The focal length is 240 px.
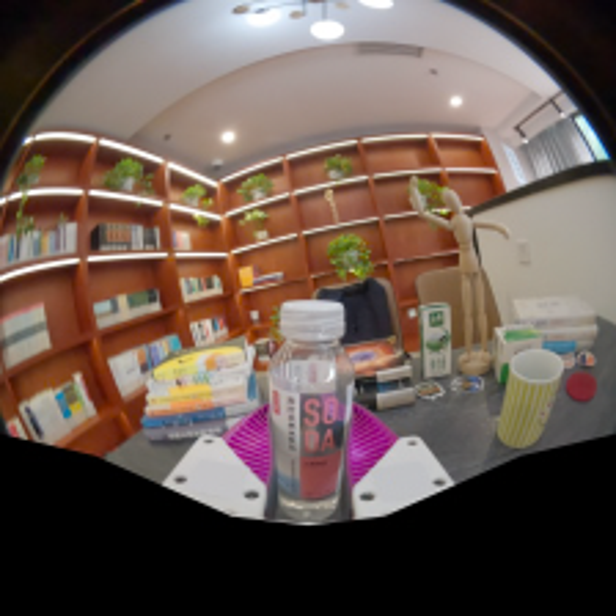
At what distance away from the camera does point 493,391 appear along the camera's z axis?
272 millimetres

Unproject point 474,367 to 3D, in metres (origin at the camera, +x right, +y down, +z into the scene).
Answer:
(0.292, 0.107, 0.341)

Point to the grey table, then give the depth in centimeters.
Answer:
(455, 435), 22.6 centimeters

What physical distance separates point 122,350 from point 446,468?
1.89 m

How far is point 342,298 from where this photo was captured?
1.03 m

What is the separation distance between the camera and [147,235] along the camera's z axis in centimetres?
154.2

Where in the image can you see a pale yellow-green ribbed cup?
(529, 397)

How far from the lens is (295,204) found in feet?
7.18

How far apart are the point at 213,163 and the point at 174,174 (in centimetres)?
47.0

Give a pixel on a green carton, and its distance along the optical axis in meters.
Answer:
[435,339], 0.366 meters

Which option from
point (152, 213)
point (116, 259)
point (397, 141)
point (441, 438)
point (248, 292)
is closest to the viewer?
point (441, 438)

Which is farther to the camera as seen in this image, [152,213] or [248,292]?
[248,292]

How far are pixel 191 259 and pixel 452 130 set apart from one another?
3176 mm

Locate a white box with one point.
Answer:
(556, 320)

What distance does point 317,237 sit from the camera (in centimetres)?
234.8

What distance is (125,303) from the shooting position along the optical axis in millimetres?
1334

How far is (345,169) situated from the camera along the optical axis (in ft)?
6.58

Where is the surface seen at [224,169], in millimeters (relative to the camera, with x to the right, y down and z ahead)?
(-983, -1584, 2311)

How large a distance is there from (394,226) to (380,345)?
1980 millimetres

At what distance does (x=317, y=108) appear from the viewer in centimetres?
153.2

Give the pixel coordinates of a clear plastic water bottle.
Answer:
[312,408]

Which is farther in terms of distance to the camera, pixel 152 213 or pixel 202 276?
pixel 202 276
